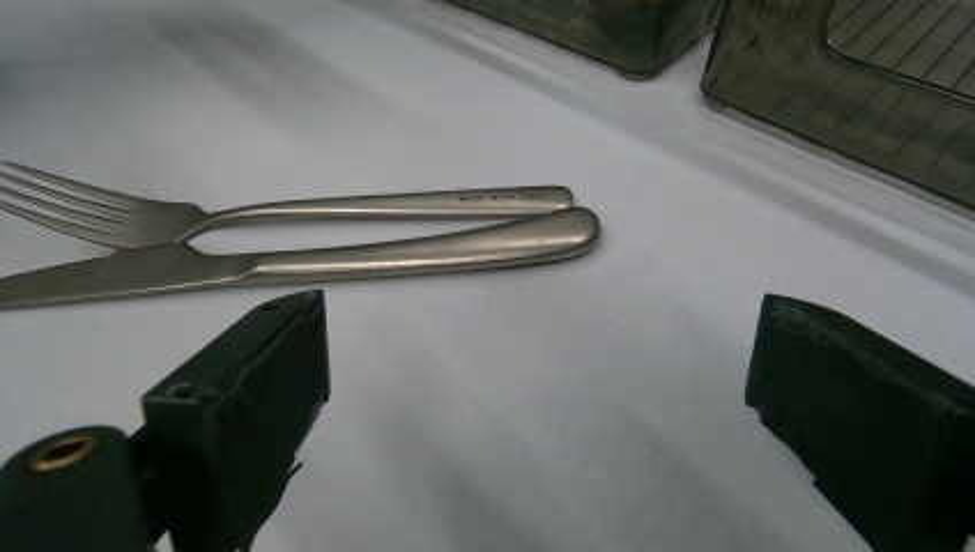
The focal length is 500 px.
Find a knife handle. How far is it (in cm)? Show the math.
Pixel: (546, 238)
Edges: (239, 281), (599, 229)
Apparent size = sqrt((599 - 239)^2 + (281 - 229)^2) = 364 px
Actual size: about 11.2 cm
Depth = focal length * actual size / apparent size = 500 * 11.2 / 364 = 15.4 cm
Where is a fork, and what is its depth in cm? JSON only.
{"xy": [123, 221], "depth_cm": 17.9}
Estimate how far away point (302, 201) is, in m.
0.174
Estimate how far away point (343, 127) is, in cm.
20.6
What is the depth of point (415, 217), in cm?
16.9
